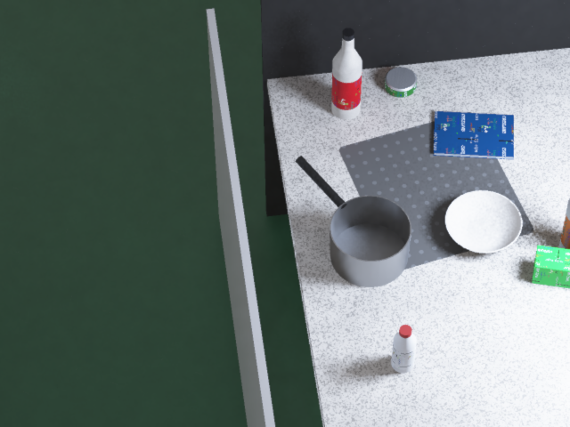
est. distance the bowl near x=484, y=221 to the point at x=382, y=211: 26 cm.
the point at x=565, y=266 distance from viewpoint: 440 cm.
camera depth of the bottle near x=403, y=350: 423 cm.
the point at x=454, y=275 ↔ the pot near x=365, y=236 distance: 25 cm.
the pot near x=365, y=236 depth (from camera): 454 cm.
